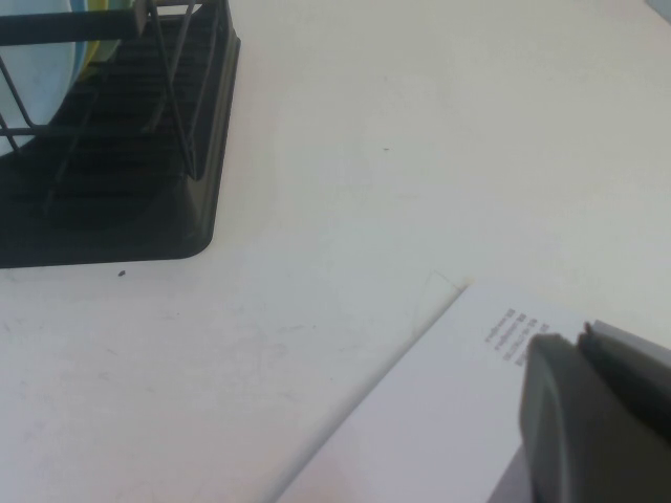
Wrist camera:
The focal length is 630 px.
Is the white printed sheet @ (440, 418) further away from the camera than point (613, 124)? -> no
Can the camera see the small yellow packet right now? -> no
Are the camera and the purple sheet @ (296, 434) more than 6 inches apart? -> The camera can't see the purple sheet from here.
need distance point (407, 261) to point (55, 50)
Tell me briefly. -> Just about 8.9 inches.
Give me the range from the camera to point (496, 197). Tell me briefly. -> 14.8 inches.
